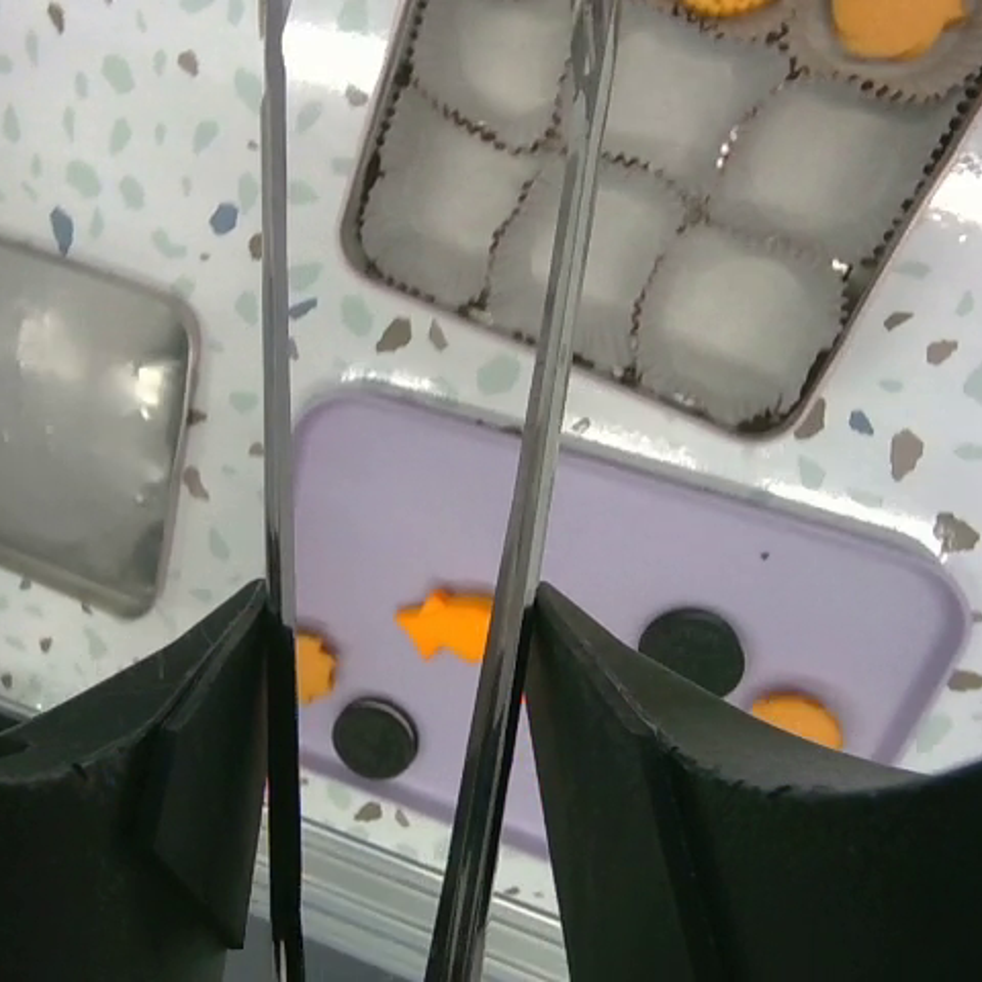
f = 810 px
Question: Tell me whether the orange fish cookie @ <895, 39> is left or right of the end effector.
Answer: My answer: right.

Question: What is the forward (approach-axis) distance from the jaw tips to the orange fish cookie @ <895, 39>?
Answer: About 20.3 centimetres along the axis.

